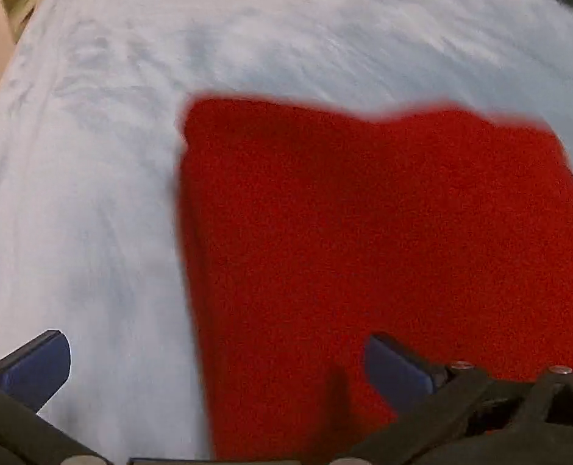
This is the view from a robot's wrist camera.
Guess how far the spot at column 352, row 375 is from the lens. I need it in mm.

193

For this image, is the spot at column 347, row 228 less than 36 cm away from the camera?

Yes.

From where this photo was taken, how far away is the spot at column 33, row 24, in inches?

19.6

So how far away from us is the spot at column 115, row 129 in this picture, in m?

0.376

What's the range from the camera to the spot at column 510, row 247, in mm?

241

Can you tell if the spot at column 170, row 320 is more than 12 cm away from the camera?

Yes.

